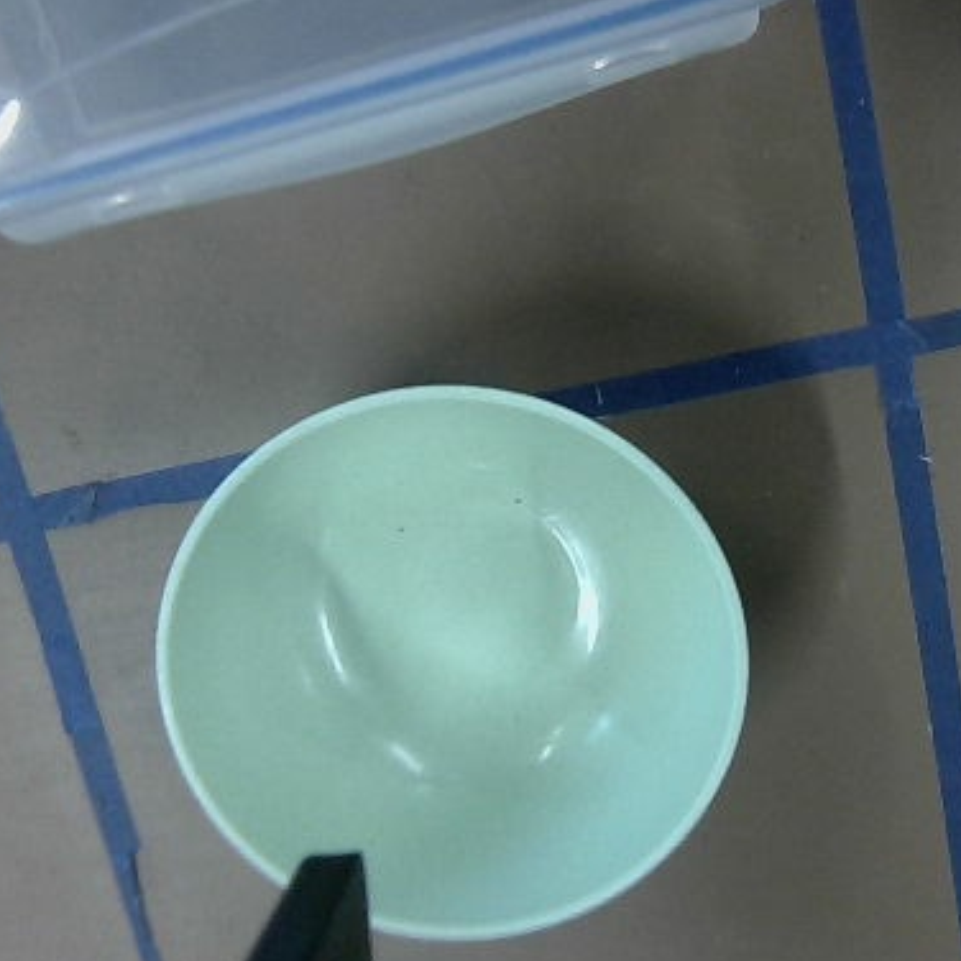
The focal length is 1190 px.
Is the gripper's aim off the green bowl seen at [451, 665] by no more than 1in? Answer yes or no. No.
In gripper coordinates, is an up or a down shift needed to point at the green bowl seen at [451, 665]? Down.
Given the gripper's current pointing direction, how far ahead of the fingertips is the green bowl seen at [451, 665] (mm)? Roughly 167mm.
